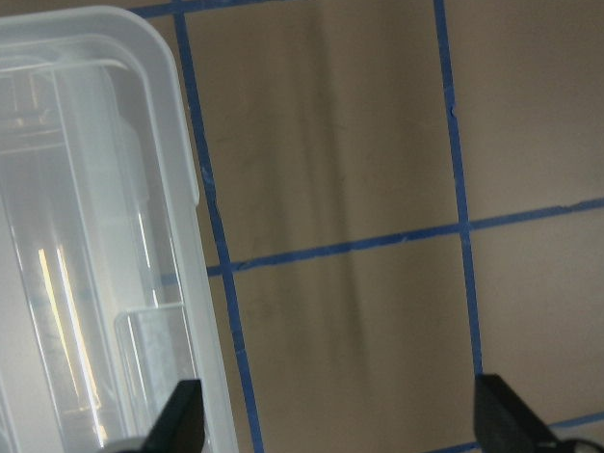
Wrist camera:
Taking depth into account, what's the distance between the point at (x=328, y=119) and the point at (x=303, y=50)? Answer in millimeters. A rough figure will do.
About 65 mm
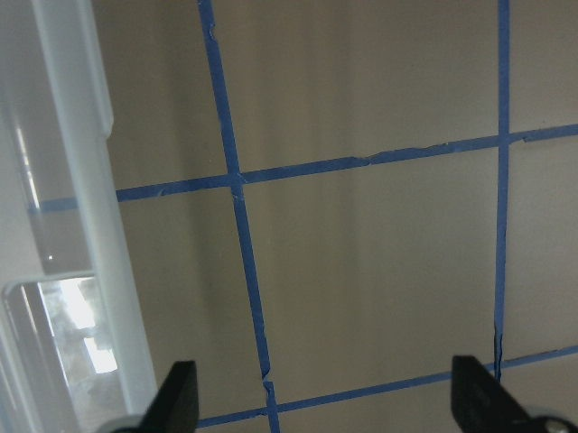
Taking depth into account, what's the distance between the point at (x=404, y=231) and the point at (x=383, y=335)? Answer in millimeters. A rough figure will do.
About 108 mm
